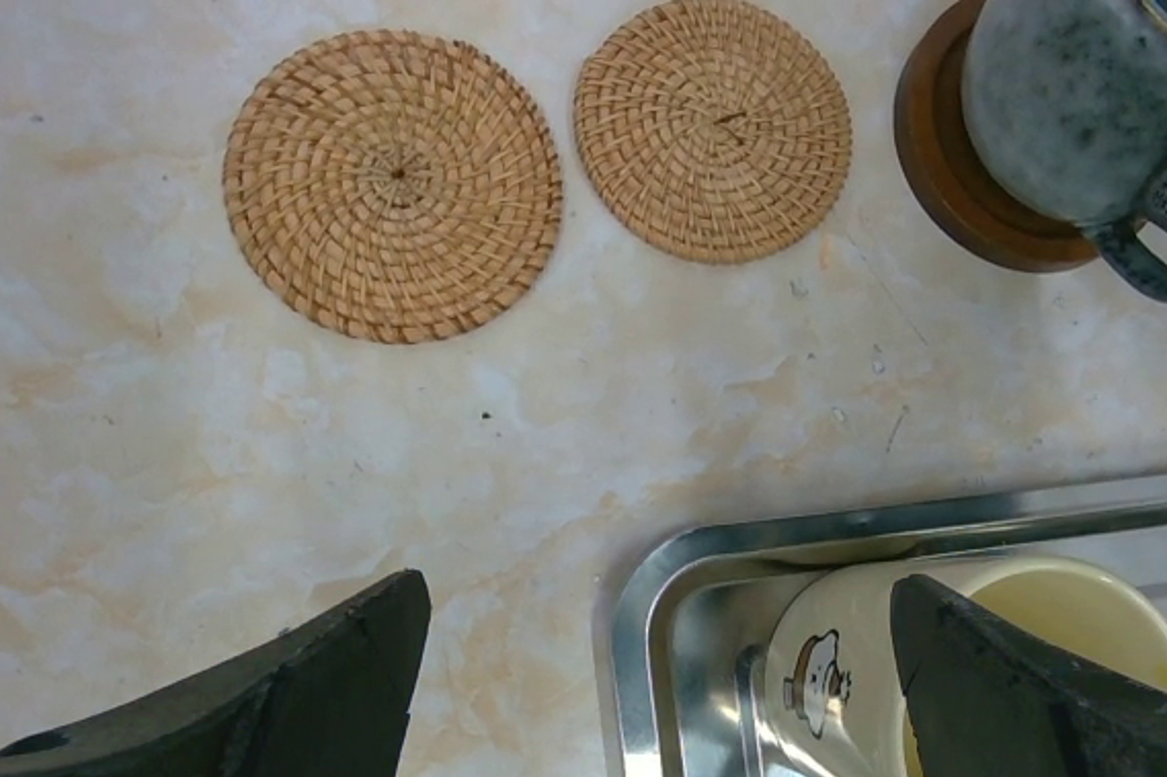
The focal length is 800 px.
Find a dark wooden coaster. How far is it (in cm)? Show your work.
Position in the image: (950, 154)
Opposite edges: (922, 40), (1028, 271)
Apparent size = √((1028 − 922)² + (271 − 40)²) = 254 px
Real size ≈ 9.4 cm
Depth = focal length × real size / apparent size = 800 × 9.4 / 254 = 29.6 cm
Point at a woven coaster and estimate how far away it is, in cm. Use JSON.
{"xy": [392, 183], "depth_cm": 25.9}
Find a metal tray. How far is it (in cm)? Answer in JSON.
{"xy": [634, 718], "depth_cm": 25.2}
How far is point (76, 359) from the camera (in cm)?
24.3
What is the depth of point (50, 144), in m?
0.25
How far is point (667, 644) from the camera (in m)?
0.26
